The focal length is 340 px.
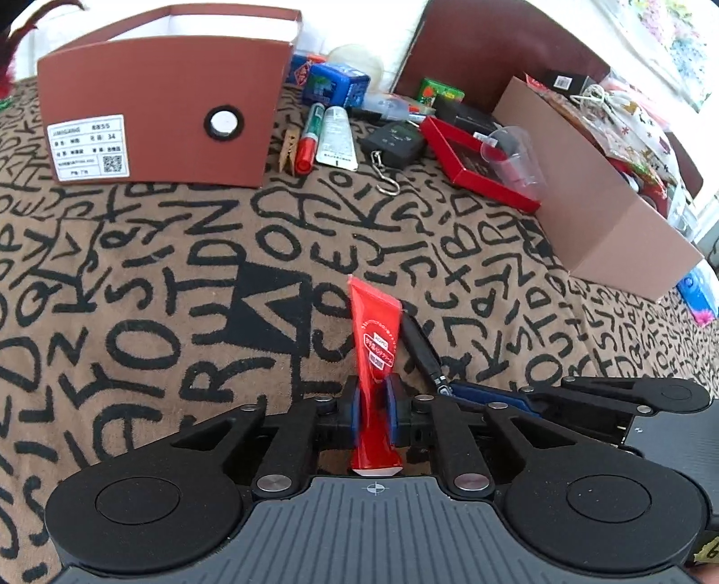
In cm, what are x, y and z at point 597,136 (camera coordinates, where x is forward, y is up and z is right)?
(21.9, 14.9, 19.9)

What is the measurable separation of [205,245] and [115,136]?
10.7 cm

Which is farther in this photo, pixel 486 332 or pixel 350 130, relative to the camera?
pixel 350 130

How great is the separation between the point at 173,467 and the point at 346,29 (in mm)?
508

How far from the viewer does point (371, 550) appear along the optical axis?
0.042 metres

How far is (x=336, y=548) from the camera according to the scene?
42 millimetres

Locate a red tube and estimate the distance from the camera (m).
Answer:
(374,332), 0.166 m

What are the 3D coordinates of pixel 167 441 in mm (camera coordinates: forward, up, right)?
(69, -35, -52)

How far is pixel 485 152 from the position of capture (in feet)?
1.184

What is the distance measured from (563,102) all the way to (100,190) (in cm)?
44.9

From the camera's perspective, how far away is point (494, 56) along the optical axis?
0.372 metres

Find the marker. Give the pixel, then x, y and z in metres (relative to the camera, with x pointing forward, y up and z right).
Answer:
[415, 337], at (0.191, -0.019, 0.025)

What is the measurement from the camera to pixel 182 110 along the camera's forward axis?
0.511 ft

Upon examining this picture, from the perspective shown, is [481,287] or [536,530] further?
[481,287]

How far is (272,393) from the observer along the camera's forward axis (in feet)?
0.485

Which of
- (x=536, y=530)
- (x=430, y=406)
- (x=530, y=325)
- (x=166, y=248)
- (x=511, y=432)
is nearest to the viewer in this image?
(x=536, y=530)

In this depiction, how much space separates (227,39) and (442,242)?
215 millimetres

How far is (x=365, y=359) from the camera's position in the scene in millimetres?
153

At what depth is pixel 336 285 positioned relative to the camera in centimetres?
19.9
